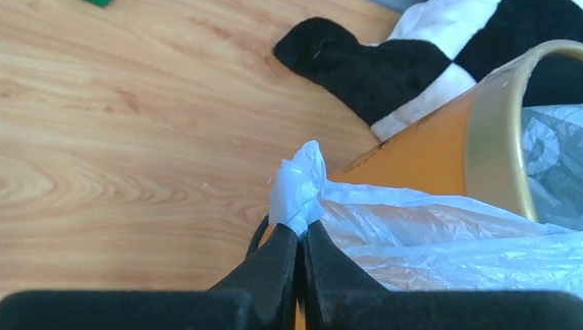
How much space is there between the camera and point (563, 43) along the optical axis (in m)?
0.24

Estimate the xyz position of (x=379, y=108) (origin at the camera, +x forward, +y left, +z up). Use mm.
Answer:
(481, -97, 62)

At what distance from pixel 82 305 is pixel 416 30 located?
0.48 meters

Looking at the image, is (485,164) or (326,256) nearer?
(326,256)

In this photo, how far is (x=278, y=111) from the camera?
1.515ft

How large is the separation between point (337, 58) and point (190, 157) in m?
0.19

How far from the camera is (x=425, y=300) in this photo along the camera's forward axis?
1.35 inches

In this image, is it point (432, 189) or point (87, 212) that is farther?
point (87, 212)

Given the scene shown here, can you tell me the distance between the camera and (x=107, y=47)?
39.5 centimetres

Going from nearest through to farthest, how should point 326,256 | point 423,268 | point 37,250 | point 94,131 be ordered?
point 326,256 → point 423,268 → point 37,250 → point 94,131

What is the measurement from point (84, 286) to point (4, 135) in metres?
0.13

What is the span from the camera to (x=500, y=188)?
0.579 feet

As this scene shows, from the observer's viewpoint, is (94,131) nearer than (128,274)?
No

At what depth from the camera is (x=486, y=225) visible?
0.16 meters

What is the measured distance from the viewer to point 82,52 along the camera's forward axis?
15.04 inches

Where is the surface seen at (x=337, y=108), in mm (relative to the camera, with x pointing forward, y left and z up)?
(504, -53, 65)

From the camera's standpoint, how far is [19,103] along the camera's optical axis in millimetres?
343

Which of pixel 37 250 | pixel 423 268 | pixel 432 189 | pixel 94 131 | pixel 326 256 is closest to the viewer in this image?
pixel 326 256

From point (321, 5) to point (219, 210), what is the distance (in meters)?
0.31

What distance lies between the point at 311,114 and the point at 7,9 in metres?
0.29

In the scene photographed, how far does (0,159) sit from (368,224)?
29.2cm

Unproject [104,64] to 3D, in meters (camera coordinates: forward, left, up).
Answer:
(0.388, 0.164, 0.088)

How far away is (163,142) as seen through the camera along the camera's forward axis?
1.272 ft
